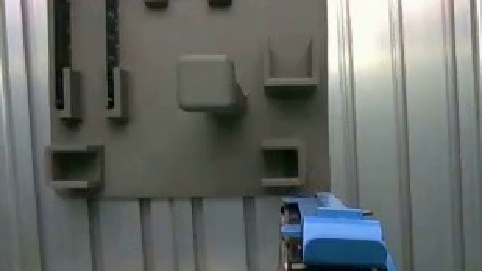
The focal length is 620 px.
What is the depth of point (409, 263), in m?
0.476
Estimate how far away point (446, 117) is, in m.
0.472
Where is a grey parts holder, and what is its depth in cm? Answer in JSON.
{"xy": [189, 8], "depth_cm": 45.6}
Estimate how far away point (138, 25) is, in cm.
45.6
